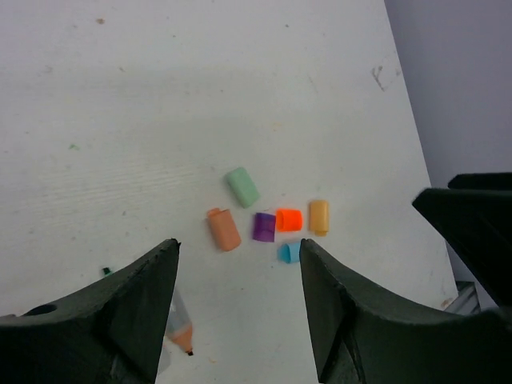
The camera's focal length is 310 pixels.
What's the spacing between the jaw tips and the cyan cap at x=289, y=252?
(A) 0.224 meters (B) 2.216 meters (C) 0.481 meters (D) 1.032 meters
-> (A)
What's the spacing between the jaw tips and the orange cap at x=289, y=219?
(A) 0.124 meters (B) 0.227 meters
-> (B)
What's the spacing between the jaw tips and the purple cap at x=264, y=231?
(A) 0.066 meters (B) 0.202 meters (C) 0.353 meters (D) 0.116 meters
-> (B)
